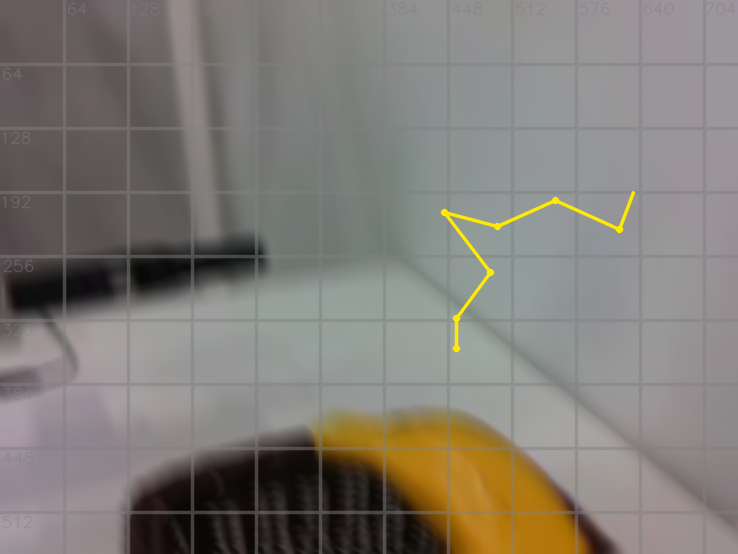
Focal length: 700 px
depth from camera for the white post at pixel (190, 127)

1315 mm

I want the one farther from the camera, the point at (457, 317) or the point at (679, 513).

the point at (457, 317)

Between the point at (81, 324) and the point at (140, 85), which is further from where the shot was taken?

the point at (140, 85)

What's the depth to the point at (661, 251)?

524 mm

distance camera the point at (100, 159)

1297 mm

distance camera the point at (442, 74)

771 mm

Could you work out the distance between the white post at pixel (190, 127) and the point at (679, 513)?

1079 mm

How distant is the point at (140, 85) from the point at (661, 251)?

1033 mm

